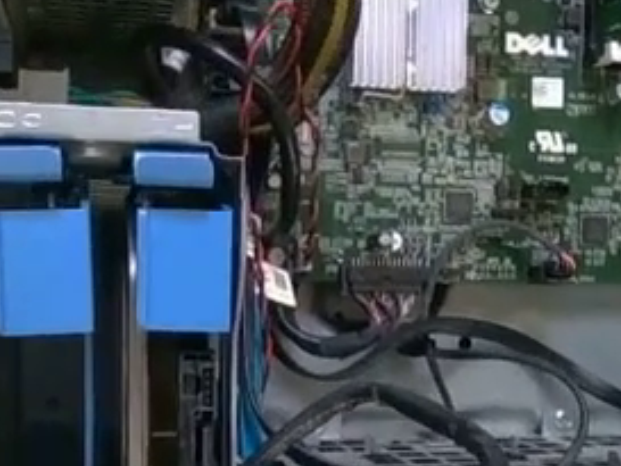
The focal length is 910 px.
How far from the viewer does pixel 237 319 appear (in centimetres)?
19.9

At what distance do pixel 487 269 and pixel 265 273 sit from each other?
4.38 inches

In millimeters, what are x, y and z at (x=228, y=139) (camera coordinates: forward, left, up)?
(280, 25, 28)

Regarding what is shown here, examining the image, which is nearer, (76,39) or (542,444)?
(76,39)

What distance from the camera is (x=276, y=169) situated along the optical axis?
29.6 cm

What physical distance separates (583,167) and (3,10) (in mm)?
235

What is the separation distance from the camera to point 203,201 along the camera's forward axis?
7.83 inches

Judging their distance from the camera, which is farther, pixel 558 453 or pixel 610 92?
pixel 610 92

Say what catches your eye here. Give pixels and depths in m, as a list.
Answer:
- disk (196, 460): 0.196 m

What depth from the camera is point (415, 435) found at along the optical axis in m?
0.348

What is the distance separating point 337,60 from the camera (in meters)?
0.285

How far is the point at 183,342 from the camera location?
19.6 centimetres

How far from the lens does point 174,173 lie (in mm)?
190

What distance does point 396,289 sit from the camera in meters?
0.343

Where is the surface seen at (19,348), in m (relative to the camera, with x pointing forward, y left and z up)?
(0.316, 0.105, -0.041)

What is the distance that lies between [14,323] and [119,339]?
40 millimetres

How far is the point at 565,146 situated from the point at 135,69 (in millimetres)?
170
